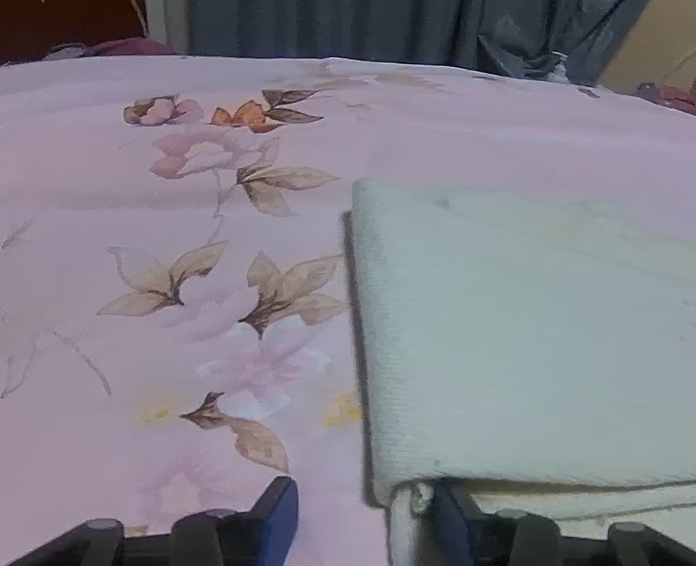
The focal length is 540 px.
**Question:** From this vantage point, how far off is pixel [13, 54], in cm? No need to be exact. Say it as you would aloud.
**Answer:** one hundred thirty-one centimetres

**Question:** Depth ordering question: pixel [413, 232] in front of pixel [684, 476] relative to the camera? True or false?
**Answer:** false

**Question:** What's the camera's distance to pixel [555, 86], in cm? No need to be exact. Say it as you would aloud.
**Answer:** forty-three centimetres

